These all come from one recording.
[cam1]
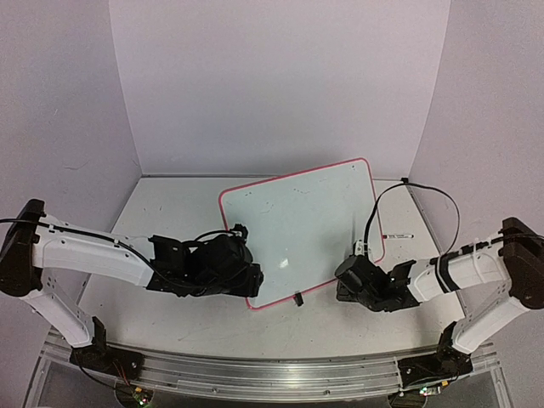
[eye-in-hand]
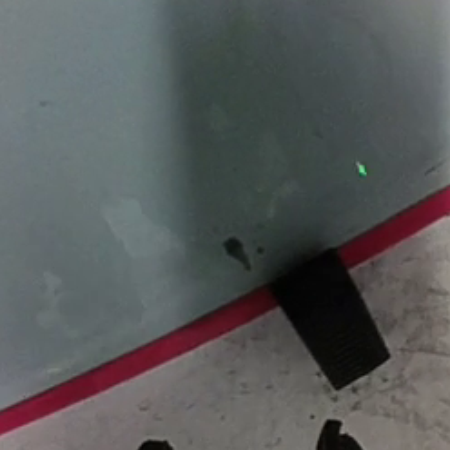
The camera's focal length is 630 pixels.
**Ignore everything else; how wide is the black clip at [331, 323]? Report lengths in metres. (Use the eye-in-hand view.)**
The black clip at [331, 323]: about 0.016 meters.

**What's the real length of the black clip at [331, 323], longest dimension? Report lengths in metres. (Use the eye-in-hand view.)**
Somewhere around 0.029 meters.

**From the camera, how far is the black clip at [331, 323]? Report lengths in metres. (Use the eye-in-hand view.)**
That's 0.130 meters.

